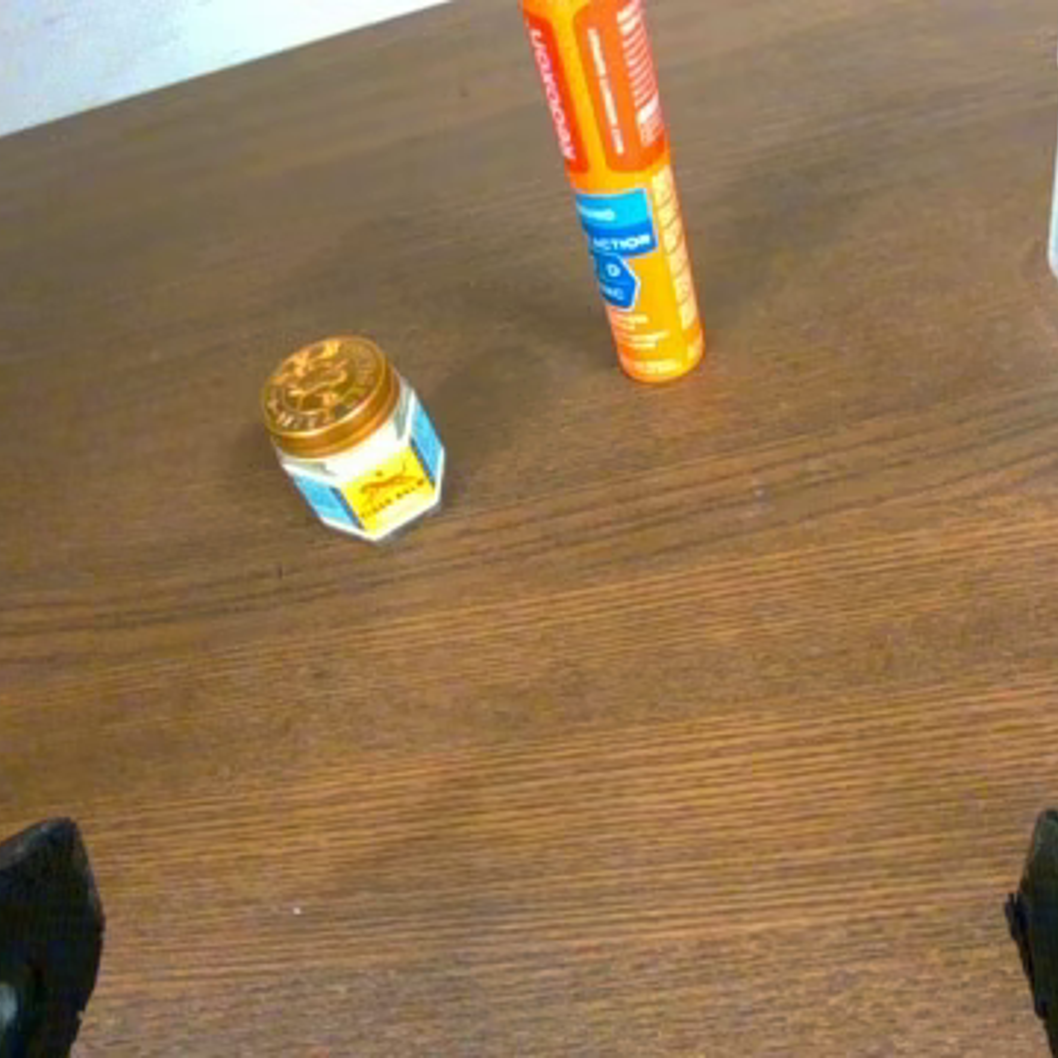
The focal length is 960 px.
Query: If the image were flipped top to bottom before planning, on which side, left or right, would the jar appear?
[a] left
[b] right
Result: a
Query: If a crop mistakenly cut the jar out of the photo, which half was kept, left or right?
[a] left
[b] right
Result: b
